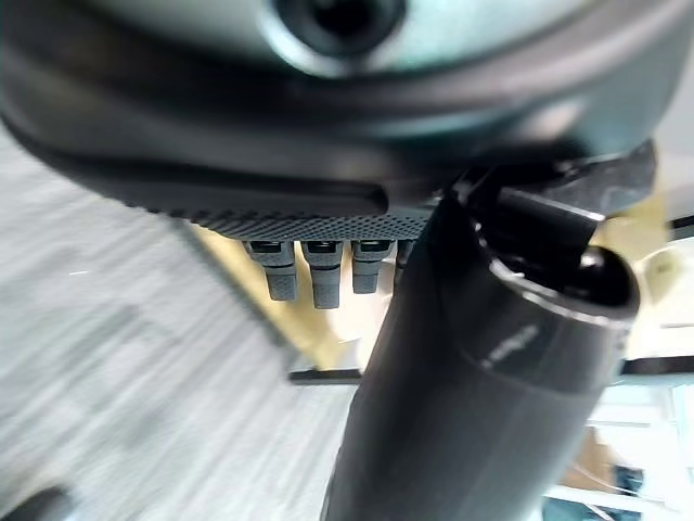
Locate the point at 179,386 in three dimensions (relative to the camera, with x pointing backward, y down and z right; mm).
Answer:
(-609, 209, -343)

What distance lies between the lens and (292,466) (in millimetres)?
769

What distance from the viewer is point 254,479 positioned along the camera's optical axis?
69.8 centimetres

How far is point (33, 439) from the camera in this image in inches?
18.06

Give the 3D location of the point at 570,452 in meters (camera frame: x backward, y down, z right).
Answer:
(-0.066, 0.036, 0.042)

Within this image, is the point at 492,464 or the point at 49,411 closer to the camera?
the point at 492,464

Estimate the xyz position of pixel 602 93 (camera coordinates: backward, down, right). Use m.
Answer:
(-0.049, -0.027, 0.036)

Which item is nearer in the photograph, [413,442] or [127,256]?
[413,442]

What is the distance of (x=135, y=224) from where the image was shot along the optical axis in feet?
1.896

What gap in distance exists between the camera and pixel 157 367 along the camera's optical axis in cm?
58.5

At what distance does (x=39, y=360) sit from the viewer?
473 mm

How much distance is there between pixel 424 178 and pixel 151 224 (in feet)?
2.206

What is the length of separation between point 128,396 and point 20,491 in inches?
6.68

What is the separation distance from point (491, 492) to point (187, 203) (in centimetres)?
8.4

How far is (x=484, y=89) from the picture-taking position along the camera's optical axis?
0.047 metres

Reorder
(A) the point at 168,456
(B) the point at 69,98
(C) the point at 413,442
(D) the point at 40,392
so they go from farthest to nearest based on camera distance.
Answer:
(A) the point at 168,456 → (D) the point at 40,392 → (C) the point at 413,442 → (B) the point at 69,98

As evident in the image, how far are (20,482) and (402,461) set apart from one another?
0.660 metres

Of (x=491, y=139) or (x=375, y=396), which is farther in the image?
(x=375, y=396)

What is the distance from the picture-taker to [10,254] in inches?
18.06

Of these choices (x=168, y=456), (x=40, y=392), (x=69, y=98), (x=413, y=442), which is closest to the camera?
(x=69, y=98)

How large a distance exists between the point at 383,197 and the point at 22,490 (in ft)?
2.260

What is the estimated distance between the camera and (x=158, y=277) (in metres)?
0.599

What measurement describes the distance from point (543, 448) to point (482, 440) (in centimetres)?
1.2
